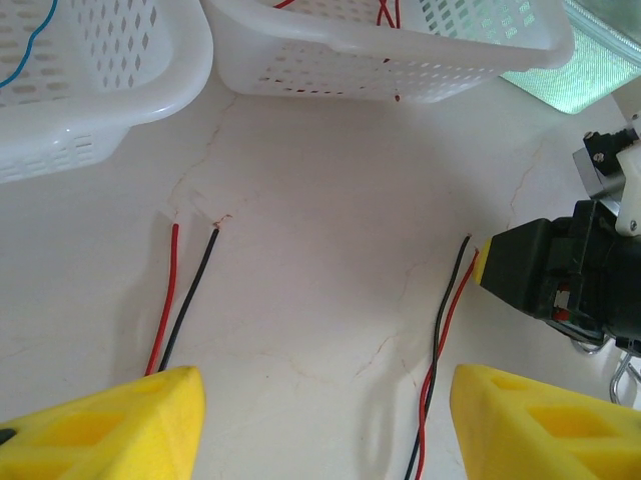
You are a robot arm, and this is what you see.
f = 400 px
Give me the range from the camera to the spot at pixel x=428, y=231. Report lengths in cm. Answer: I'd say 30.5 cm.
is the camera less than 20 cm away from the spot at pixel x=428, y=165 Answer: no
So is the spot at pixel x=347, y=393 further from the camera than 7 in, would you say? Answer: yes
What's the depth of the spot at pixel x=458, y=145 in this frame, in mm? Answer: 348 mm from the camera.
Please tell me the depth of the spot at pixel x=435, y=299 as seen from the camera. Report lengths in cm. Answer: Its depth is about 28.9 cm.
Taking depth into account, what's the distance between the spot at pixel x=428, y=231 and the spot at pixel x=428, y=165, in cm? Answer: It's about 5.9 cm.
